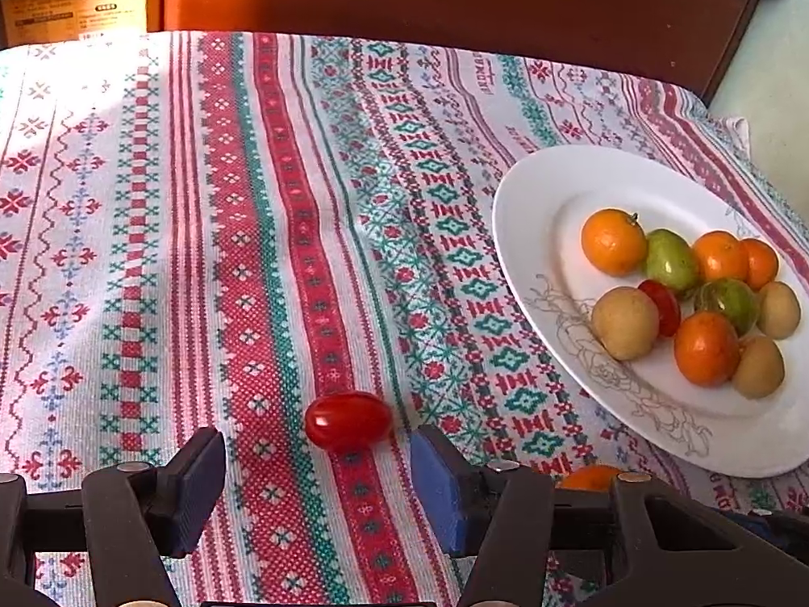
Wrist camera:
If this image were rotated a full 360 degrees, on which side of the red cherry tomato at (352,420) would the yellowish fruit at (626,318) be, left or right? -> right
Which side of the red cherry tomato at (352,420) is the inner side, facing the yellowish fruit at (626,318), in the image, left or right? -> right
